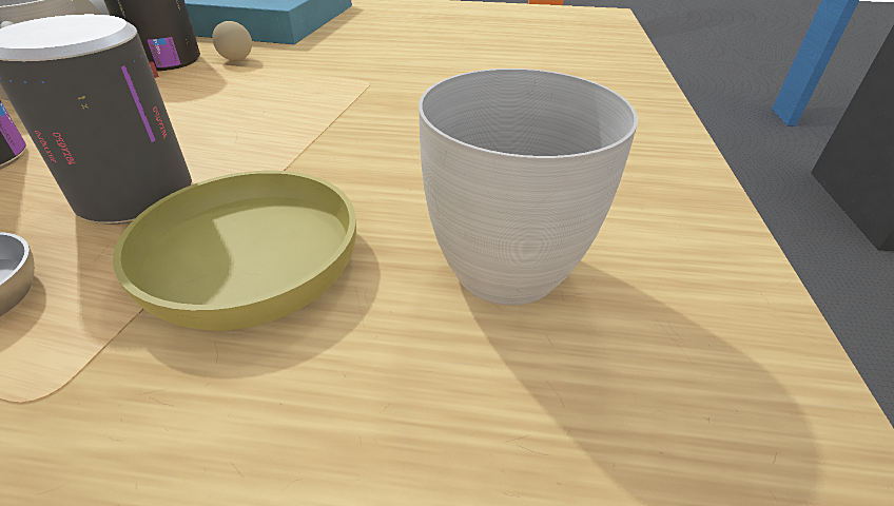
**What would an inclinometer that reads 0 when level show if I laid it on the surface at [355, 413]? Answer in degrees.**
0 degrees

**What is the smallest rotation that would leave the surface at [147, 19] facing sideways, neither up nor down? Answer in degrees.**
0 degrees

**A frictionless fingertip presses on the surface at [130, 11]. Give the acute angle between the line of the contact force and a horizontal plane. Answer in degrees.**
0 degrees

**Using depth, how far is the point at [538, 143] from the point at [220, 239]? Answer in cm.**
19.9cm

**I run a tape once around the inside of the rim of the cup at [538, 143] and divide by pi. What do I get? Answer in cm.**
9.6cm

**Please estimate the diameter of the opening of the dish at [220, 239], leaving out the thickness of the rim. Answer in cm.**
12.2cm

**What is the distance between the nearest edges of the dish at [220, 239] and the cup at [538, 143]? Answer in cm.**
4.6cm

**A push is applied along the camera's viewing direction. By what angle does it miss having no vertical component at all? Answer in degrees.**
40 degrees

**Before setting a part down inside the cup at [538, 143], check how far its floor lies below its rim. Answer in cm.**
9.9cm

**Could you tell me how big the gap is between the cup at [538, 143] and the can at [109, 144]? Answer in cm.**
17.6cm

